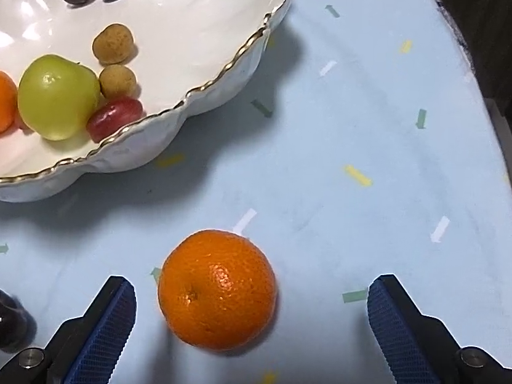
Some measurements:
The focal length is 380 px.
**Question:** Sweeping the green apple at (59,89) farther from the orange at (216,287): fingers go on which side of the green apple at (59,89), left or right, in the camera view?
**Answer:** Right

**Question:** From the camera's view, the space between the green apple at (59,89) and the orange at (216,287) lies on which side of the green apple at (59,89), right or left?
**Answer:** Right

